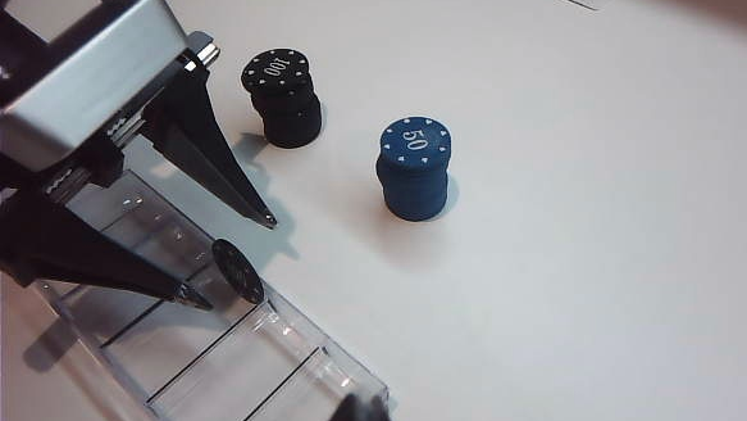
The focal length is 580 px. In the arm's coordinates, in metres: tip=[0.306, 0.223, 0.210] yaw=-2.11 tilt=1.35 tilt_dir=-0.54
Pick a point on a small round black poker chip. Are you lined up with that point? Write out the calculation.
Small round black poker chip: pixel (238, 271)
Where the gripper would land if lowered vertically: below the image
Error right in the image ≈ -0.084 m
Error up in the image ≈ 0.130 m
Image right, in the arm's axes = (cos(yaw), sin(yaw)) = (cos(-2.11), sin(-2.11)) = (-0.513, -0.858)
Image up, in the arm's axes = (-sin(yaw), cos(yaw)) = (0.858, -0.513)
Move = error right × image right + error up × image up = -0.084 × (-0.513, -0.858) + 0.130 × (0.858, -0.513) = (0.155, 0.005) m
New position = tip + move = (0.306, 0.223) + (0.155, 0.005) = (0.461, 0.228) m
Distance to move = √(0.155² + 0.005²) = 0.155 m
Lined up (within 0.02 m)? 0.155 ≥ 0.02, so no
